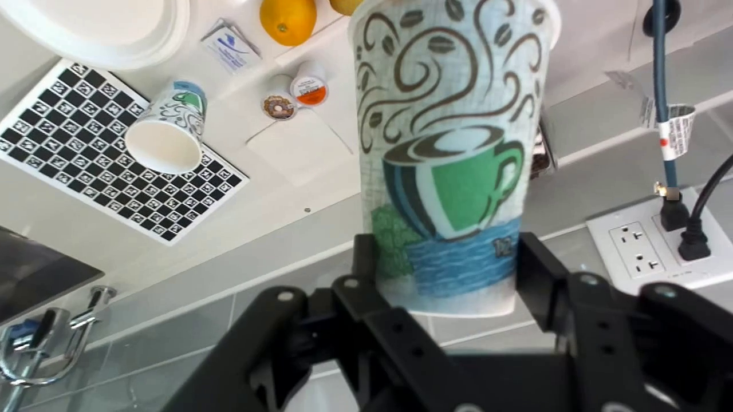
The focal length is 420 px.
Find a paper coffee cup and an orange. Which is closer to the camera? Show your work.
Paper coffee cup: pixel (451, 55), depth ≈ 12.5 cm
Orange: pixel (278, 19), depth ≈ 46.8 cm
Compare the depths: 12.5 < 46.8
Closer: paper coffee cup
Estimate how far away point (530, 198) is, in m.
0.59
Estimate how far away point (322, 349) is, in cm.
11.8
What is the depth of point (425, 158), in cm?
13.4
